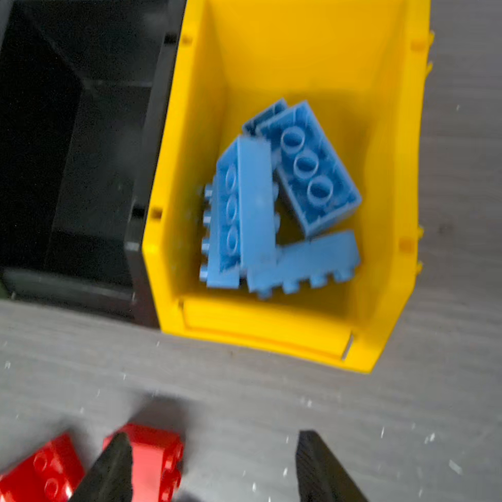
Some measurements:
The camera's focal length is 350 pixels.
> From the camera's view, to catch the light blue lego at (312, 259) before it topples sideways into the red lego at (157, 446), put the support on its left or right side?
Left.
> If sunlight bounced off a mirror at the red lego at (157, 446) and landed on the light blue lego at (312, 259), which way in the frame would the reflected light travel, left or right?
Right.
